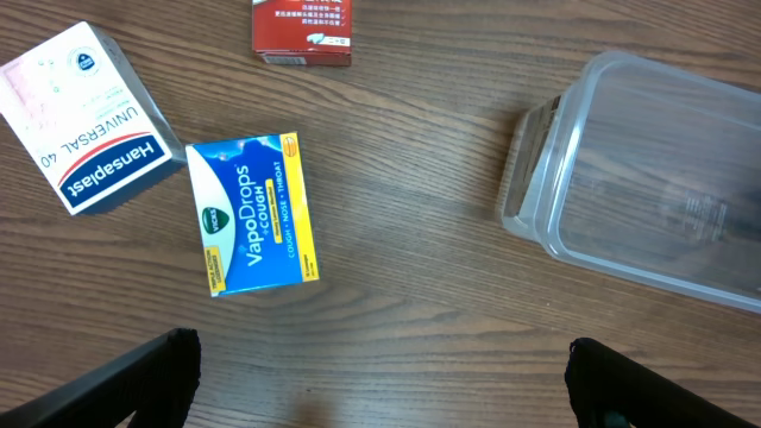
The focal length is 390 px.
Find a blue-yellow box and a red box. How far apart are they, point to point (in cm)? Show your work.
Blue-yellow box: at (246, 172), depth ~ 27.9 cm
Red box: at (302, 27), depth ~ 27.5 cm
Difference in the image plane ~ 11.1 cm
Depth difference = 27.9 - 27.5 = 0.4 cm
Straight-line distance = sqrt(difference in the image plane**2 + depth difference**2) = sqrt(11.1**2 + 0.4**2) = 11.1 cm
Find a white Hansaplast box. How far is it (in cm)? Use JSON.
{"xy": [80, 112], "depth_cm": 25.8}
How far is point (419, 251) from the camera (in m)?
0.325
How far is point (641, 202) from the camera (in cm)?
34.4
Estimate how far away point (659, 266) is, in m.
0.350
